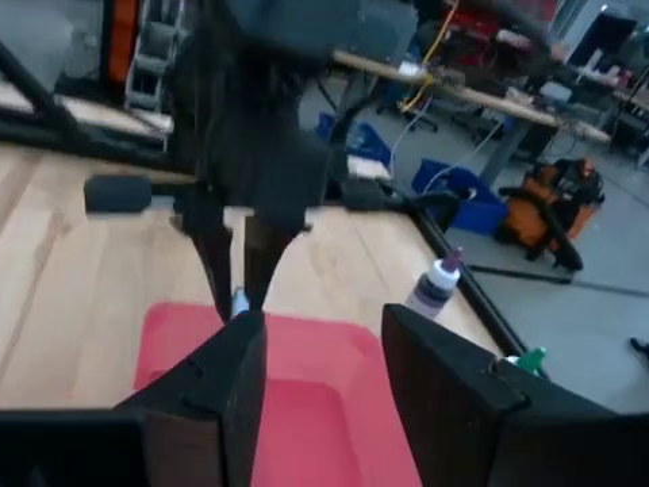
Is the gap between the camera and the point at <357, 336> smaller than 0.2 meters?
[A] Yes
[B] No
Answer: [B] No
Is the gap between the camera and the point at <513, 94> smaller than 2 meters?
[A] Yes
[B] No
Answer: [B] No
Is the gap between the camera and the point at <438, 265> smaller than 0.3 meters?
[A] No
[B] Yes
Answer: [A] No
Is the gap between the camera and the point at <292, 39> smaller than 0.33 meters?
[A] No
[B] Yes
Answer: [B] Yes
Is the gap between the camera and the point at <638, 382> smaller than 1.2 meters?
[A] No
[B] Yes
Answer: [A] No
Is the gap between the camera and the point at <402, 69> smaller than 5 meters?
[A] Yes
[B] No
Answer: [A] Yes
